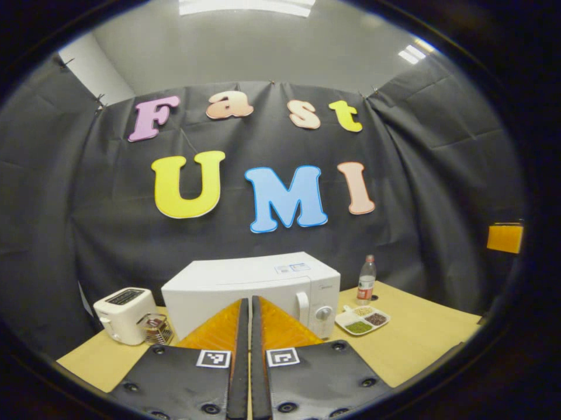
Q: Please tell me the depth of the point at x=144, y=224 as seen from the camera. Answer in a sentence.
A: The point at x=144, y=224 lies at roughly 644 mm from the camera.
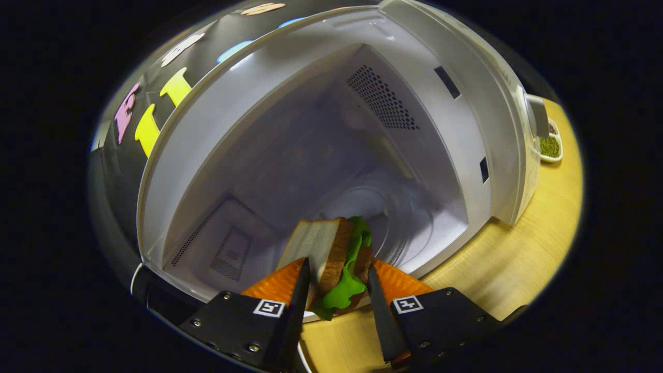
Q: Please tell me the depth of the point at x=349, y=282 as seen from the camera. Answer in a sentence.
A: The point at x=349, y=282 lies at roughly 97 mm from the camera.
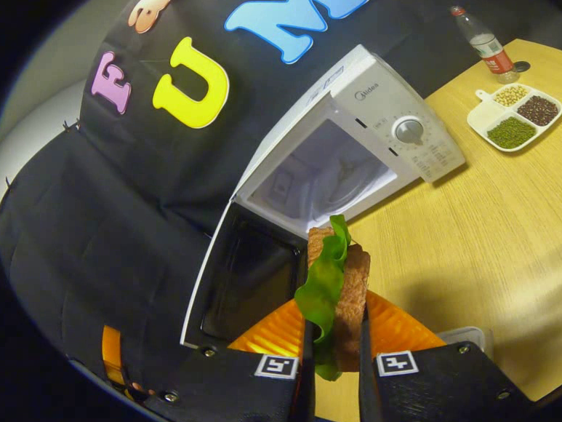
Q: Please tell me the depth of the point at x=388, y=293 as seen from the camera. Answer in a sentence.
A: The point at x=388, y=293 lies at roughly 303 mm from the camera.
